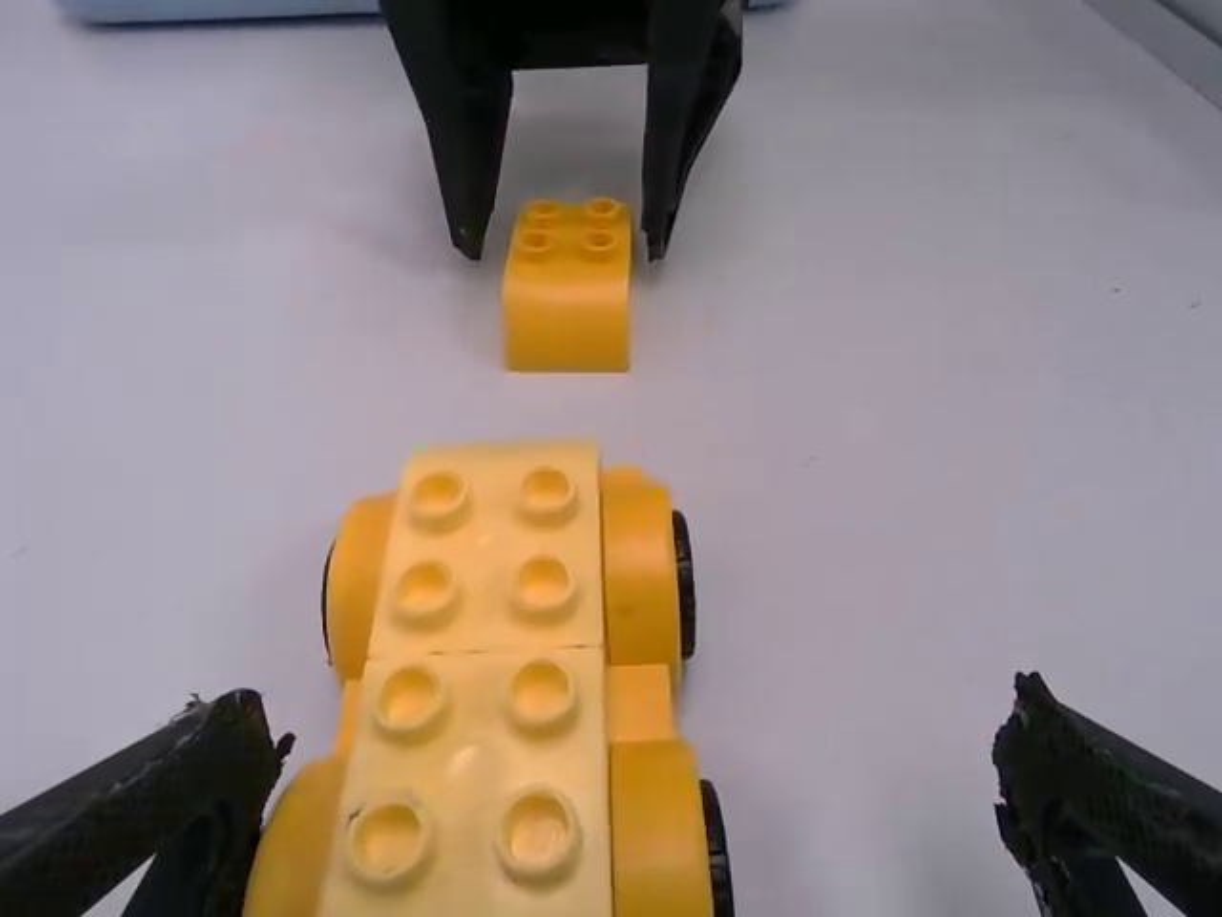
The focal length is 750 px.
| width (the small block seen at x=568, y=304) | 3 cm |
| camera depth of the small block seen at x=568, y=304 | 18 cm |
